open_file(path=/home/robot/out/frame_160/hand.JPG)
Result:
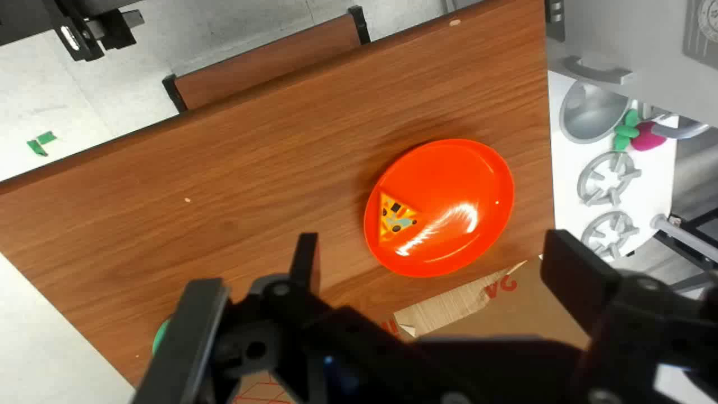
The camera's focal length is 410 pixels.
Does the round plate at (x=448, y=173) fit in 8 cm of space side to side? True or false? false
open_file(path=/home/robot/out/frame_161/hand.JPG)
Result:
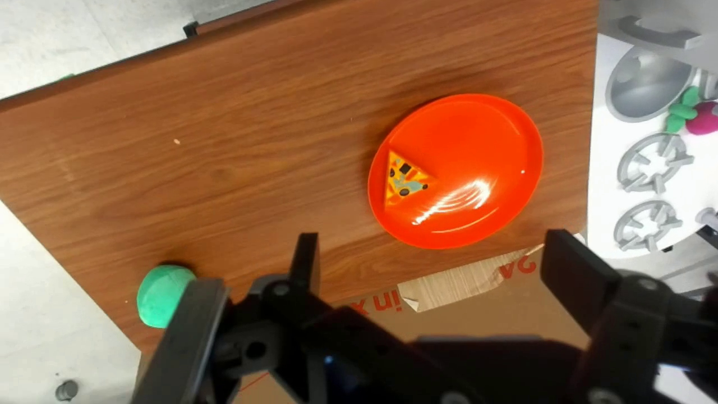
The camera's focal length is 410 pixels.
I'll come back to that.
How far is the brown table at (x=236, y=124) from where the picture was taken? 39.3 cm
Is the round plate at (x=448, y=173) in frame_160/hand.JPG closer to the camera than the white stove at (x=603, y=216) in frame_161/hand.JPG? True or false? true
